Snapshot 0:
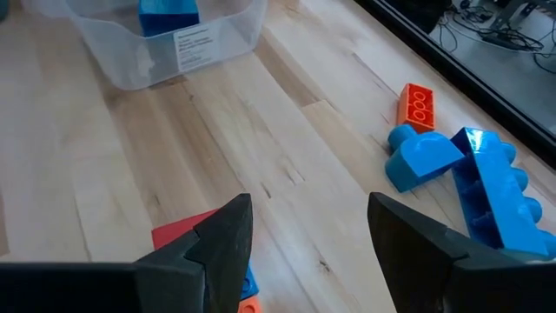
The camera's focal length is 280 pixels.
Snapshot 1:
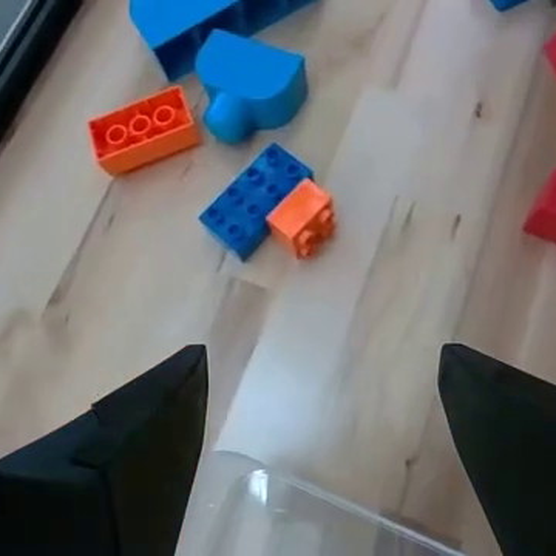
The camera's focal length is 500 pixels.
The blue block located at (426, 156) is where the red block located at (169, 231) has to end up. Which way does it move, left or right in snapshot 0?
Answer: Right
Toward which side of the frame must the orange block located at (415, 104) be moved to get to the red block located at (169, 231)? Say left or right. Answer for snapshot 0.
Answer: Left
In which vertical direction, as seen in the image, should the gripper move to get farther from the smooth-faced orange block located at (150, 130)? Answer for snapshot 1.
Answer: Down
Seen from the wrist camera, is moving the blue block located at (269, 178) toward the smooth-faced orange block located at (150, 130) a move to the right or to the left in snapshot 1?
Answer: Left
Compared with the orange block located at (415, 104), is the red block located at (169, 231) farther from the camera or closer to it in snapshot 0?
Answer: Closer
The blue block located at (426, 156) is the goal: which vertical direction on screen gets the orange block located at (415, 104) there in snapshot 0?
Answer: Down
